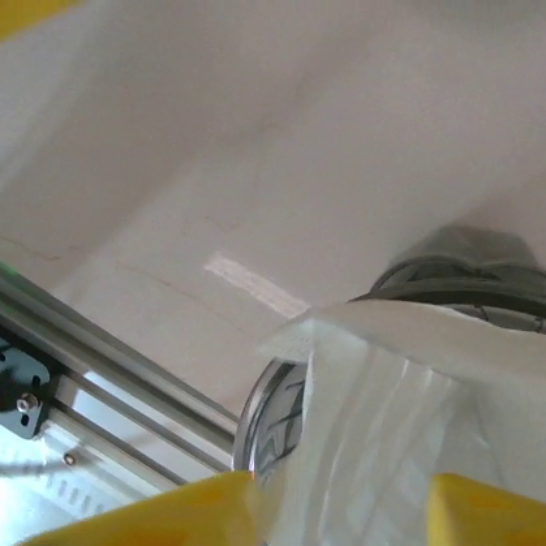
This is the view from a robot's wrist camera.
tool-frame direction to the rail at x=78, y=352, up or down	down
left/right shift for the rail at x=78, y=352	0.178 m left
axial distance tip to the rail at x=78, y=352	0.226 m
